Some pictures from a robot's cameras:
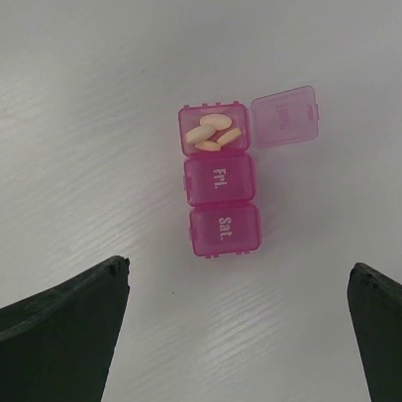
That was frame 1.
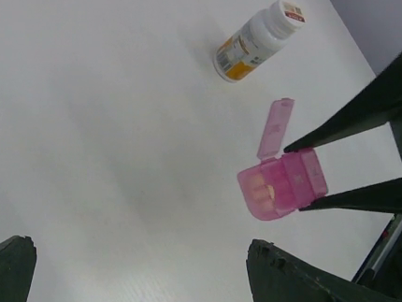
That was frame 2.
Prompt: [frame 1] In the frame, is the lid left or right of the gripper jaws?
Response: Right.

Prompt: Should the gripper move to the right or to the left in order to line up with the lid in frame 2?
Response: Right.

